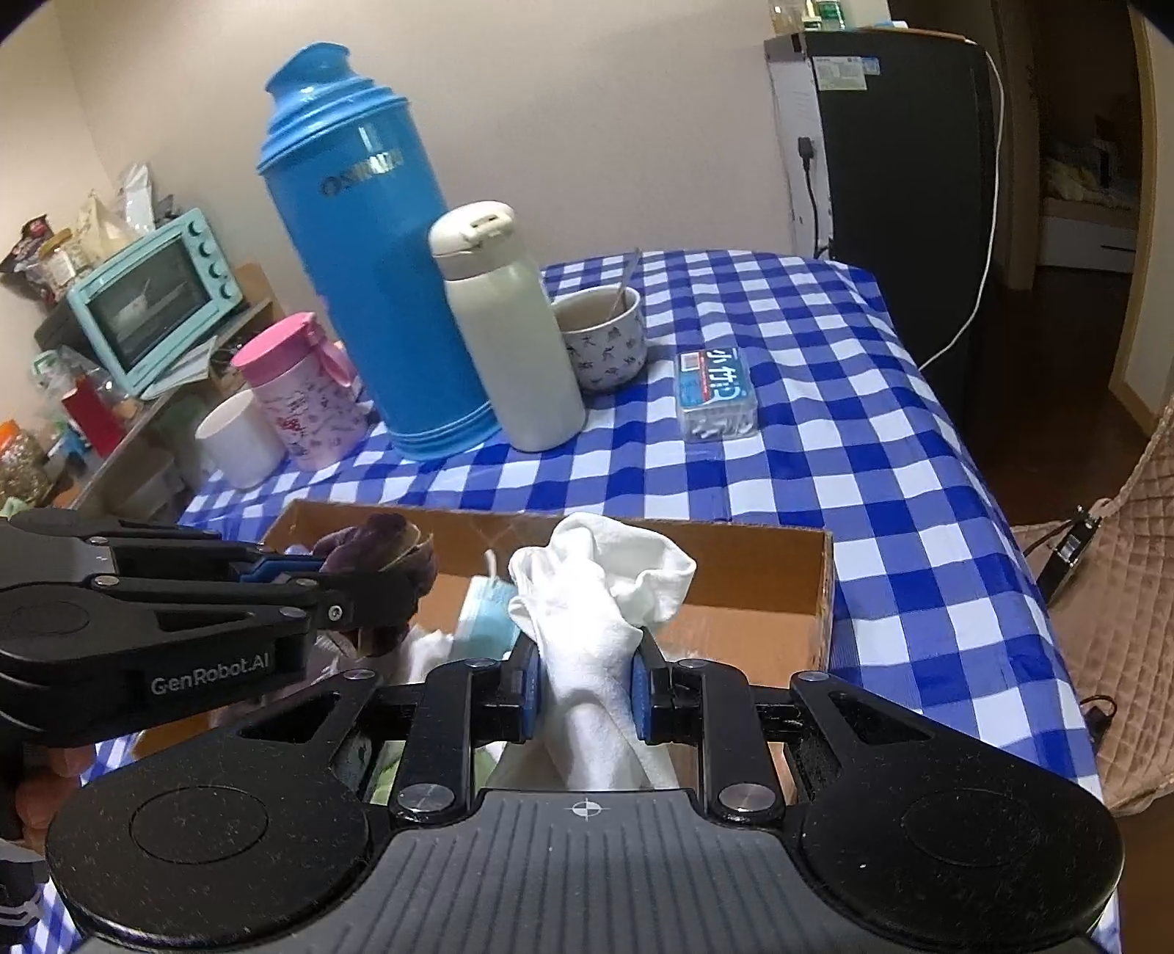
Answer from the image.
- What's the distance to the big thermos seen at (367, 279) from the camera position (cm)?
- Depth: 35.3 cm.
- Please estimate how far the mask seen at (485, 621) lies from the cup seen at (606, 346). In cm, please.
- Roughly 24.1 cm in a straight line.
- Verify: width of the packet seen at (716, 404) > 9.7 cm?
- No.
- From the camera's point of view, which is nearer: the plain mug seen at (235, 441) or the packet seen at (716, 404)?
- The closer one is the packet.
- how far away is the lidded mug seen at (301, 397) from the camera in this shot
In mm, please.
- The camera is 455 mm from the lidded mug seen at (301, 397).
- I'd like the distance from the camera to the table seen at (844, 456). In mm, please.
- I'd say 334 mm.
